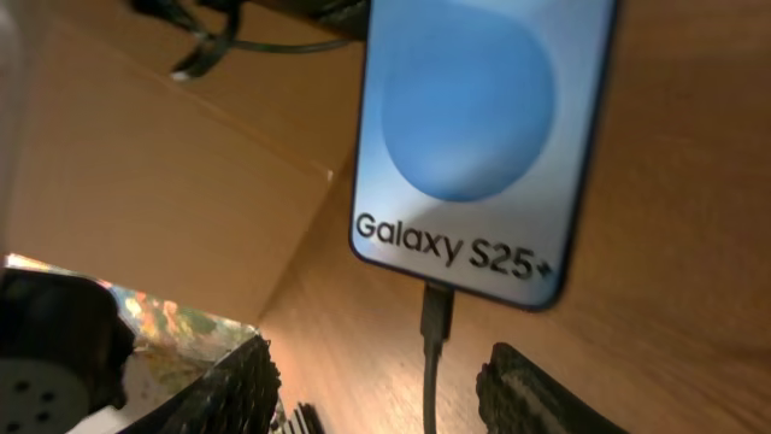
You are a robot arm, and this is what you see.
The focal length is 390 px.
(1) Shift needed to aim at the phone at (486, 66), excluding any forward motion?
Solution: 0.030 meters right / 0.063 meters up
(2) Is the gripper going to be short of the phone at (486, 66) even after moving 0.025 meters in the direction it points? Return a boolean.
Solution: true
